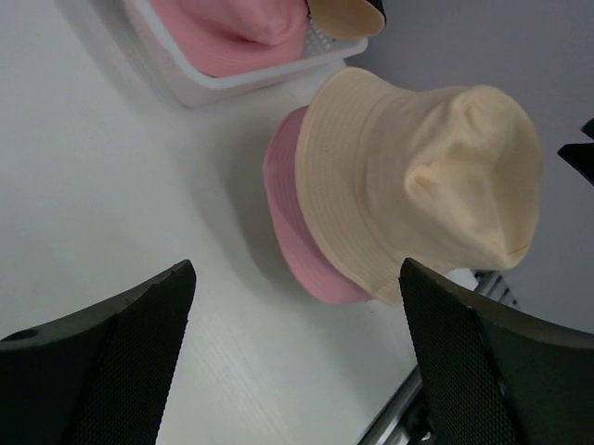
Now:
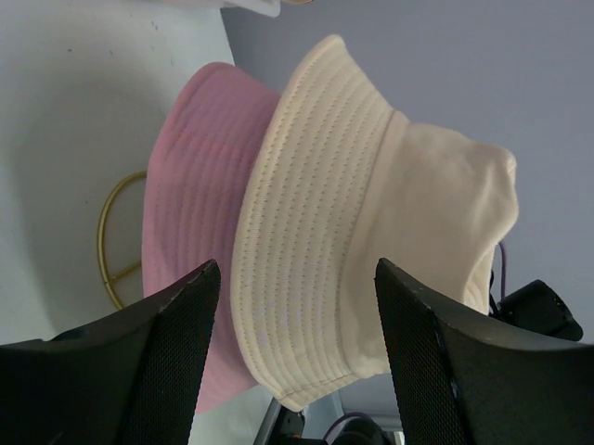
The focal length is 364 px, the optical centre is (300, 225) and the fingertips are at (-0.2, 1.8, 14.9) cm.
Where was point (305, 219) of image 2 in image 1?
[327, 173]
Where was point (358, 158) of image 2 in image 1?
[351, 133]
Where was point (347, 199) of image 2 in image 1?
[347, 156]
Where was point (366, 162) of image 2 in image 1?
[356, 133]
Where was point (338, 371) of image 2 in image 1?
[394, 267]
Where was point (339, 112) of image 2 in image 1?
[338, 112]
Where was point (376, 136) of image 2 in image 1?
[363, 117]
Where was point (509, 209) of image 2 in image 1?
[442, 131]
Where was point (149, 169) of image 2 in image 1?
[263, 171]
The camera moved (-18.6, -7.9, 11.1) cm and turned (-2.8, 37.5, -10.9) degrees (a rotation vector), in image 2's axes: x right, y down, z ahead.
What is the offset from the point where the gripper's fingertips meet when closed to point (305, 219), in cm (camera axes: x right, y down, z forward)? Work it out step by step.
In image 1: (327, 173)
Lens distortion: small
With the camera's turn undone = (327, 173) rotated by (2.8, -37.5, 10.9) degrees = (77, 124)
Shift in x = 77 − 305 = -228 px
Pixels from centre = 77 − 300 = -223 px
Depth = (focal length × move right − pixels from centre × move ahead) ÷ shift = (364 × (-18.6) − (-223) × 11.1) ÷ (-228) = (-6770.4 − (-2475.3)) ÷ (-228) = -4295.1 ÷ (-228) = 18.8 cm
Right of the camera = (x − centre x) × depth ÷ focal length = (305 − 300) × 18.8 ÷ 364 = 0.3 cm
Down from the camera = (y − centre y) × depth ÷ focal length = (219 − 225) × 18.8 ÷ 364 = -0.3 cm
Offset = (right, down, depth) − fingertips = (0.3, -0.3, 18.8) − (-0.2, 1.8, 14.9) = (0.5, -2.1, 3.9) cm
Would closing now pinch that exact spot? no
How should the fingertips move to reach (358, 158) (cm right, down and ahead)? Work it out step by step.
In image 1: (351, 133)
Lens distortion: small
With the camera's turn undone = (351, 133) rotated by (2.8, -37.5, 10.9) degrees = (117, 89)
Shift in x = 117 − 358 = -241 px
Pixels from centre = 117 − 300 = -183 px
Depth = (focal length × move right − pixels from centre × move ahead) ÷ shift = (364 × (-18.6) − (-183) × 11.1) ÷ (-241) = (-6770.4 − (-2031.3)) ÷ (-241) = -4739.1 ÷ (-241) = 19.7 cm
Right of the camera = (x − centre x) × depth ÷ focal length = (358 − 300) × 19.7 ÷ 364 = 3.1 cm
Down from the camera = (y − centre y) × depth ÷ focal length = (158 − 225) × 19.7 ÷ 364 = -3.6 cm
Offset = (right, down, depth) − fingertips = (3.1, -3.6, 19.7) − (-0.2, 1.8, 14.9) = (3.3, -5.4, 4.8) cm
Would closing now pinch that exact spot? no
